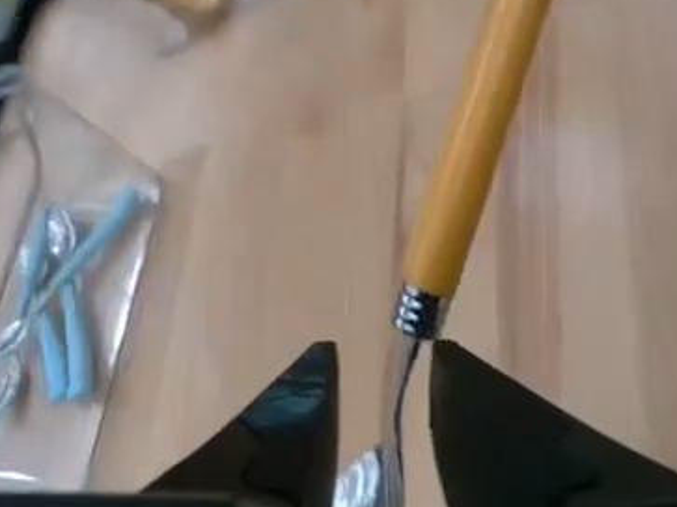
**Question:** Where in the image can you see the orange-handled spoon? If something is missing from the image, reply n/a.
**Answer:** (474, 133)

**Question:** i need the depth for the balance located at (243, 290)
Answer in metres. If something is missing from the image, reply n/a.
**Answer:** n/a

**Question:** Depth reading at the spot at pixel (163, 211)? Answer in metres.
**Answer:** 0.388 m

